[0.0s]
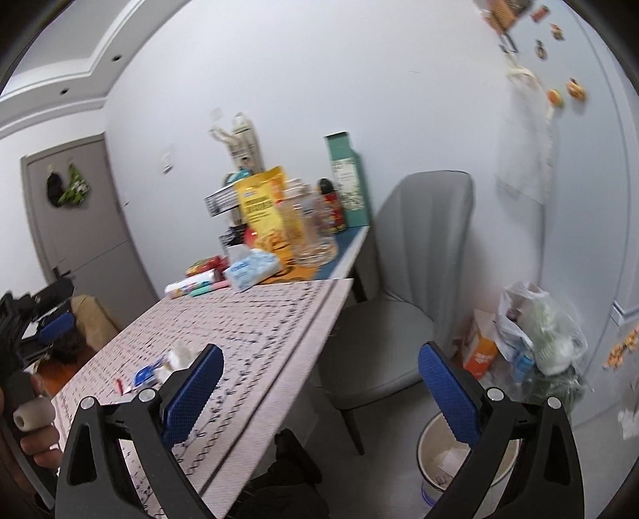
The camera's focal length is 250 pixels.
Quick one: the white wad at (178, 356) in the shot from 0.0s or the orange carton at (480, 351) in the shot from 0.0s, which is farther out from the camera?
the orange carton
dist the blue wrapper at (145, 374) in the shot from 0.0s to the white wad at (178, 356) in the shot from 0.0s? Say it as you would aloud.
nine centimetres
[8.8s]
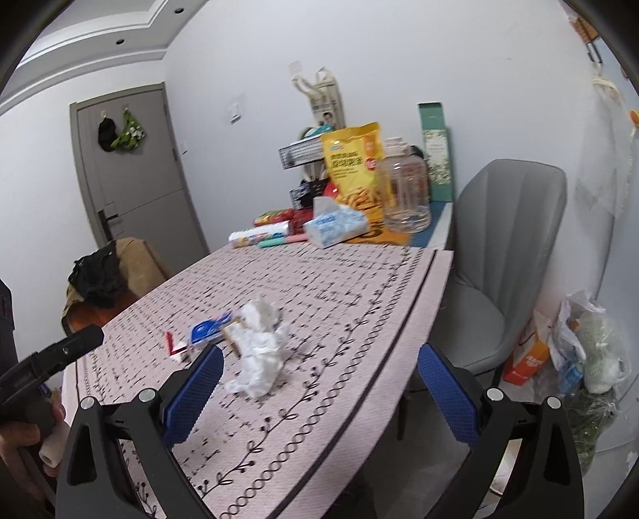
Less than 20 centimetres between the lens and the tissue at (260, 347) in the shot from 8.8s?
no
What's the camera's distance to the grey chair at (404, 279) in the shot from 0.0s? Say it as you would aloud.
eighty-six centimetres
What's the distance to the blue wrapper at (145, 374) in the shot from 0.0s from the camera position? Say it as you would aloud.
thirty-three centimetres
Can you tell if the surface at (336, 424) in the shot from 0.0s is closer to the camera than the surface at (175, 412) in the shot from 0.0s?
no
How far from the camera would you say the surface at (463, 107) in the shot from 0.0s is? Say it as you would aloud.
sixty-one centimetres
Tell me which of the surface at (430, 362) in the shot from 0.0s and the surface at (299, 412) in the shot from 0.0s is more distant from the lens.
the surface at (299, 412) in the shot from 0.0s
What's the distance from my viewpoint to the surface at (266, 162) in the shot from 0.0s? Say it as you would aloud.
ninety-seven centimetres
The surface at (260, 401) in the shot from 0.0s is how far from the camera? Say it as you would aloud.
twenty-seven centimetres
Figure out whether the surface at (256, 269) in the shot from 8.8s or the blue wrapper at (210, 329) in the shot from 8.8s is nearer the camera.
the blue wrapper at (210, 329) in the shot from 8.8s
